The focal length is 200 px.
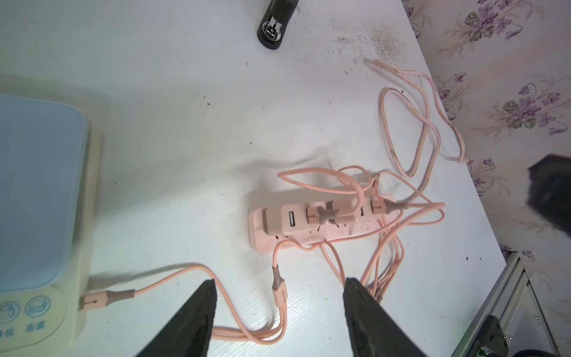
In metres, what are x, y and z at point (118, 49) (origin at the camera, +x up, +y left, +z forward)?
(0.123, 0.171, 0.208)

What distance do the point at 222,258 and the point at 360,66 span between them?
389 millimetres

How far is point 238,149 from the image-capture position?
0.24 meters

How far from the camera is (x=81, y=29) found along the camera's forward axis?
197 millimetres

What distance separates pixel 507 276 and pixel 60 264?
771 mm

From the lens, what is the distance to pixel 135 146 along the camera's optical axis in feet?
0.65

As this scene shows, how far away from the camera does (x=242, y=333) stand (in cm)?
20.6

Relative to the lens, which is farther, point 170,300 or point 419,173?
point 419,173

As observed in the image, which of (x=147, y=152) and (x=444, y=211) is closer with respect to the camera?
(x=147, y=152)

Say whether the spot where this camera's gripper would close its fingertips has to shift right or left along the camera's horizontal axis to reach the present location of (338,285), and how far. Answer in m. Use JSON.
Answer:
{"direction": "right", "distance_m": 0.075}

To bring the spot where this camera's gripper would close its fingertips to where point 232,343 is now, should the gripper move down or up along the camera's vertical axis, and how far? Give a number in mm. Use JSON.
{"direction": "down", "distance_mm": 107}

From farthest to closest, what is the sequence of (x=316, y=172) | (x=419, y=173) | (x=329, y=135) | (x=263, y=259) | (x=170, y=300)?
(x=419, y=173)
(x=329, y=135)
(x=316, y=172)
(x=263, y=259)
(x=170, y=300)

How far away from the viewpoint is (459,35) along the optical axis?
493 millimetres

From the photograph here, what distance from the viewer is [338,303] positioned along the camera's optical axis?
0.861ft

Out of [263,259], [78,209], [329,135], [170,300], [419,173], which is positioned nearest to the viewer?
[78,209]

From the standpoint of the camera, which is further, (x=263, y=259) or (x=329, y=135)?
(x=329, y=135)

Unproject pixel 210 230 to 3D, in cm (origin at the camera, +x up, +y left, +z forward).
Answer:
(-5.4, 7.6, 21.3)

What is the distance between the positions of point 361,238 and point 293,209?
17.3 centimetres

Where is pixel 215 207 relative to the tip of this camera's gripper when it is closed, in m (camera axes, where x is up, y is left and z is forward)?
(0.018, 0.073, 0.124)

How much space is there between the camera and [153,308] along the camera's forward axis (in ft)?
0.59

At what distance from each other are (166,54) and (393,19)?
0.51m

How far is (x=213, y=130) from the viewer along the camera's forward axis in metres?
0.23

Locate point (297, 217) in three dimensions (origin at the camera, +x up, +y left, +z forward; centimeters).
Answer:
(-3.5, -1.4, 17.8)

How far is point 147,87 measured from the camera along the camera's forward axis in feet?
0.70

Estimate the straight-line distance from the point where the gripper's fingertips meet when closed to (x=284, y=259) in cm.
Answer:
15.4

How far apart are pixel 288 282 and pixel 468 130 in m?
0.61

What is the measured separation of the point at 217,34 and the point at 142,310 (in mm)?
300
